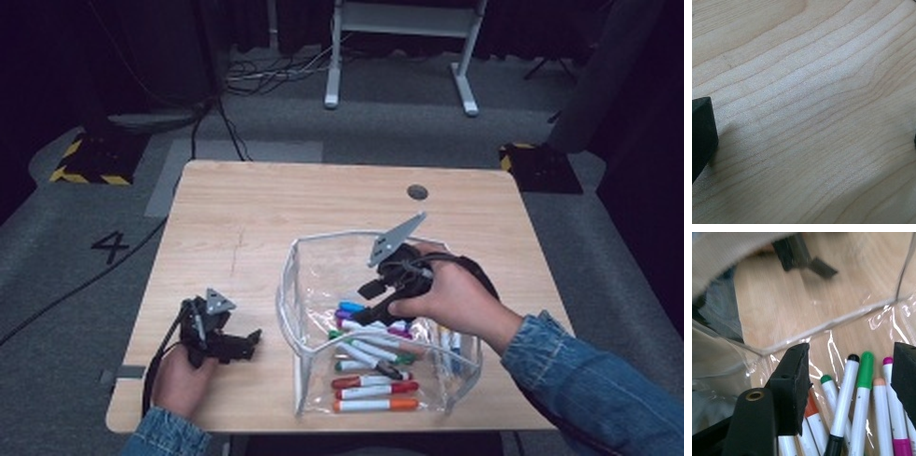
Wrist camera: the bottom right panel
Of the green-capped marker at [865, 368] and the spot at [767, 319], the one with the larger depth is the spot at [767, 319].
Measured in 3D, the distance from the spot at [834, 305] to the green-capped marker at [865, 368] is ten centimetres.
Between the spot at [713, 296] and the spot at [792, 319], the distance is fourteen centimetres.
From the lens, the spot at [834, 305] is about twenty-eight centimetres away.
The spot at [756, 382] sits twenty-eight centimetres from the camera.
